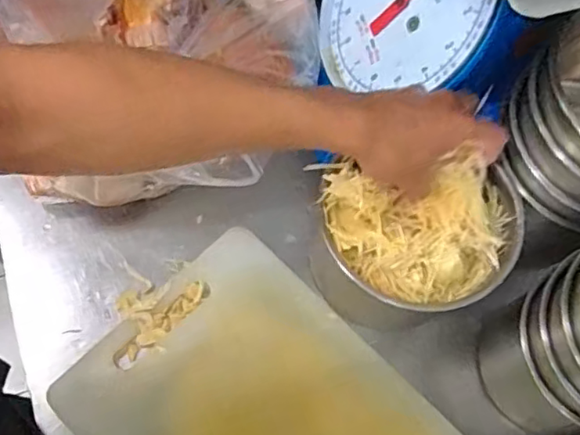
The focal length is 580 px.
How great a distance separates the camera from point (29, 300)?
565mm

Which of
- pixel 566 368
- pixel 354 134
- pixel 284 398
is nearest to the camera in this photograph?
pixel 354 134

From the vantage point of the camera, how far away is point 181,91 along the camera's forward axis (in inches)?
14.55

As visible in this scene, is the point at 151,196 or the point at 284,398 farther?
the point at 151,196

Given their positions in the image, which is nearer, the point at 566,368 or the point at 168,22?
the point at 566,368

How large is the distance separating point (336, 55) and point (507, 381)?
38.1cm

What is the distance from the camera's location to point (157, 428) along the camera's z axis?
0.527 m

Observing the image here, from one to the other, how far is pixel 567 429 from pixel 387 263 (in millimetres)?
247

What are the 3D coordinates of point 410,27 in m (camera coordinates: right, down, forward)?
(0.112, -0.175, 0.600)

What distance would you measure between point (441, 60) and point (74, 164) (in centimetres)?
35.5

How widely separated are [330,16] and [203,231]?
266 mm

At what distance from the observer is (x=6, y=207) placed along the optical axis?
60.1cm

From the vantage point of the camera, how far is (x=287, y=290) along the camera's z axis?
0.587 m

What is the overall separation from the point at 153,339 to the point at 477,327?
32.8cm

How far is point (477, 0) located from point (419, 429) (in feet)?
1.253

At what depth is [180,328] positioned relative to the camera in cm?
56.3

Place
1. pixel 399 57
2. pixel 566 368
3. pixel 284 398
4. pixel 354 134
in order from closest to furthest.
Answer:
1. pixel 354 134
2. pixel 566 368
3. pixel 284 398
4. pixel 399 57

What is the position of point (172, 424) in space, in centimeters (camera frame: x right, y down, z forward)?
(-11.3, 19.8, 52.9)

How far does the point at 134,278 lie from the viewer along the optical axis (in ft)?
1.919

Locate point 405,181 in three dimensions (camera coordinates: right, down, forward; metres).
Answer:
(0.087, -0.025, 0.470)

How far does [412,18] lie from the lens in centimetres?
59.8

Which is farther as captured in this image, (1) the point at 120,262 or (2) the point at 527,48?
(1) the point at 120,262

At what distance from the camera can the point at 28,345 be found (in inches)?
21.45
